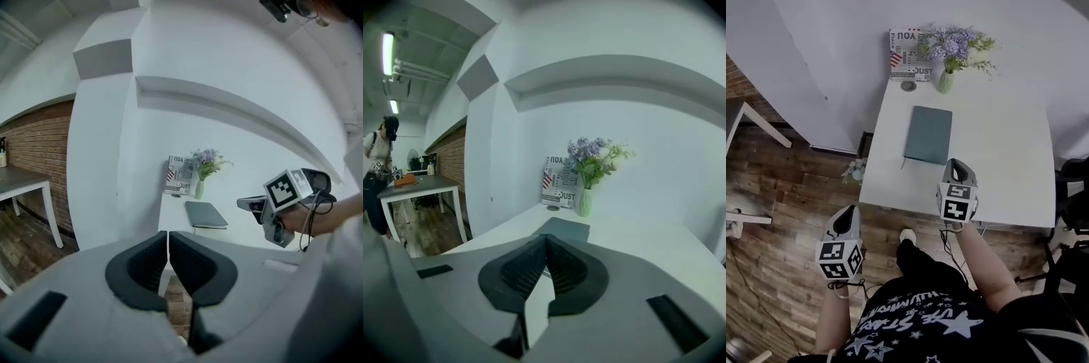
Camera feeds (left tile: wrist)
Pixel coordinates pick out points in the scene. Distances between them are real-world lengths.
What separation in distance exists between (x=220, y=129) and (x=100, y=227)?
3.672 feet

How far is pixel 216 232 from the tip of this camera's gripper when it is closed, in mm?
333

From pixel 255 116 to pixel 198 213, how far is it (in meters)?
0.93

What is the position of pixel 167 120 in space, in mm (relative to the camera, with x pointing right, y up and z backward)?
(-93, 421, -676)

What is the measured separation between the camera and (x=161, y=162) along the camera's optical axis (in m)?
0.73

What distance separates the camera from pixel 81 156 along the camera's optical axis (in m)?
0.47

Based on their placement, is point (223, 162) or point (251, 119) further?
point (251, 119)

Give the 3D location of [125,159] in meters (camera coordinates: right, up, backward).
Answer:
(-0.348, 0.137, -0.608)

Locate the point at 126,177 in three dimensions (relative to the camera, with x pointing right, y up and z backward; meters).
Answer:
(-0.372, 0.031, -0.667)

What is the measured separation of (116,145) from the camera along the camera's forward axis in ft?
1.61

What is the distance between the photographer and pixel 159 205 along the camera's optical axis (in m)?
0.79

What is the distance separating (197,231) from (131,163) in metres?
0.61

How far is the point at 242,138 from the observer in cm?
77.5

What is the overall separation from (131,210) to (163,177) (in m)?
0.37

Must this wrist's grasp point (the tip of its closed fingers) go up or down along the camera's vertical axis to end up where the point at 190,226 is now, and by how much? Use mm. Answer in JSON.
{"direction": "down", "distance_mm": 116}

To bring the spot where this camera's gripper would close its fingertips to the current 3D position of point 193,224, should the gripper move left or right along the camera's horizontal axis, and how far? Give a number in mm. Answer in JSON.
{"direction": "right", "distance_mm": 55}

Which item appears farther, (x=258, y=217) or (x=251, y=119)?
(x=251, y=119)

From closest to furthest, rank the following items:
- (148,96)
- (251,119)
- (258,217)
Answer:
(258,217), (148,96), (251,119)

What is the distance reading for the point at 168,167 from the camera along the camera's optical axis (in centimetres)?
68.5

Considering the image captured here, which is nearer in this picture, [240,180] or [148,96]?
[148,96]

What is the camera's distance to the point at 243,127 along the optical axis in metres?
0.76

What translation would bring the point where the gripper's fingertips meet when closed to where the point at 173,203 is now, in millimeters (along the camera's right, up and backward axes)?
(-37, -69, -458)

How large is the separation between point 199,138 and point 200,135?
2.4cm

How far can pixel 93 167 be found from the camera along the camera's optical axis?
1.635 feet

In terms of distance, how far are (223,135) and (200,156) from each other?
0.35m

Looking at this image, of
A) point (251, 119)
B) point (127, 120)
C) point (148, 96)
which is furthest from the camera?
point (251, 119)

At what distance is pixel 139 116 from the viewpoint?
0.64 meters
